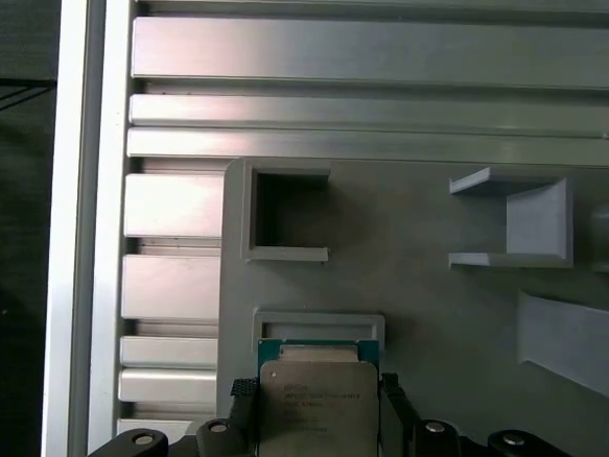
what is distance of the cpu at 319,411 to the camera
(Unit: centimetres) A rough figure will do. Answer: 15cm
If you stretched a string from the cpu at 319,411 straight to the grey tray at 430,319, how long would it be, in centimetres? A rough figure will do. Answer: 8cm
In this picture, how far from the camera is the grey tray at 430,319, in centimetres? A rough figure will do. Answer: 20cm
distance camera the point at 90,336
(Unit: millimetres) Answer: 201mm
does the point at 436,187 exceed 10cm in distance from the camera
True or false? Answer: true
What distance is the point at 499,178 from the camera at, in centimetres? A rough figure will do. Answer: 16cm
